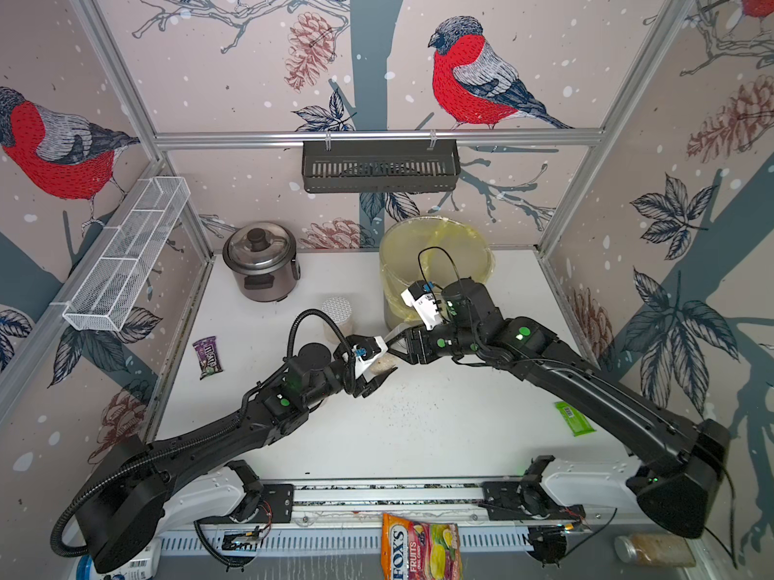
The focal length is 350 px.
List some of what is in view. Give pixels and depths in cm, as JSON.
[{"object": "clear plastic jar lid", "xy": [472, 399], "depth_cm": 89.9}, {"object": "silver rice cooker", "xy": [261, 256], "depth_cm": 98.2}, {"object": "purple M&M's candy packet", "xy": [206, 349], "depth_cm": 97.7}, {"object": "black hanging wire basket", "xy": [329, 167], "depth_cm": 95.6}, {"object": "white wire mesh shelf", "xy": [163, 195], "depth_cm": 95.1}]
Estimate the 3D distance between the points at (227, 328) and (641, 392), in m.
1.088
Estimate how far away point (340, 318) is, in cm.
91.6
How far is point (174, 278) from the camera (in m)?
1.201
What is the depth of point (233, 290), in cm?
113.6
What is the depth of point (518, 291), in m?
1.116
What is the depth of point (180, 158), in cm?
101.5
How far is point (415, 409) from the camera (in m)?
0.880
